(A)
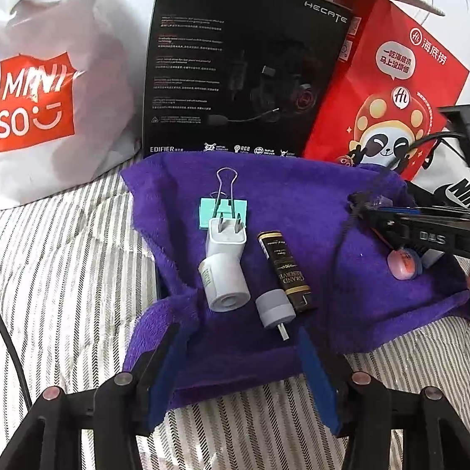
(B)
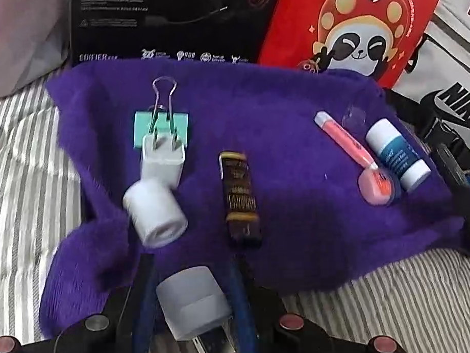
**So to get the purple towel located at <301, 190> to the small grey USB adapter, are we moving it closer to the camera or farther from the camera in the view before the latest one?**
closer

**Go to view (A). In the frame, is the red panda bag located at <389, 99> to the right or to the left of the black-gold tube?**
right

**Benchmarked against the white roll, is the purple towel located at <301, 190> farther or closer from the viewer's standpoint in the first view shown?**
farther

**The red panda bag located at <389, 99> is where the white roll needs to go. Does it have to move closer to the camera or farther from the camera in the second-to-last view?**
farther

